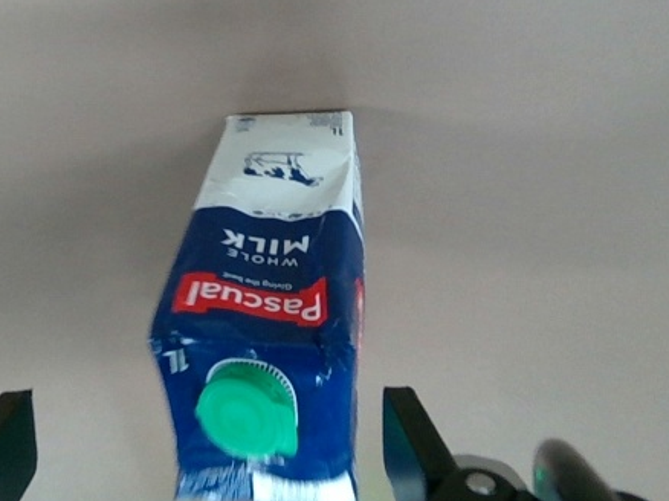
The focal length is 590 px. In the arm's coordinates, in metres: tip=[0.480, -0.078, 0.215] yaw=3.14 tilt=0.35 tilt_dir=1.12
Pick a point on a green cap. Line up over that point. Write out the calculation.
Green cap: at (246, 405)
Spot straight below the gripper: (232, 311)
Error right in the image ≈ 0.008 m
Error up in the image ≈ -0.017 m
Image right, in the arm's axes = (cos(yaw), sin(yaw)) = (cos(3.14), sin(3.14)) = (-1.000, 0.002)
Image up, in the arm's axes = (-sin(yaw), cos(yaw)) = (-0.002, -1.000)
Move = error right × image right + error up × image up = 0.008 × (-1.000, 0.002) + (-0.017) × (-0.002, -1.000) = (-0.008, 0.017) m
Goal = tip + move = (0.480, -0.078) + (-0.008, 0.017) = (0.472, -0.061) m
Distance to move = √((-0.008)² + 0.017²) = 0.019 m
Already lined up (within 0.02 m)? 0.019 < 0.02, so yes
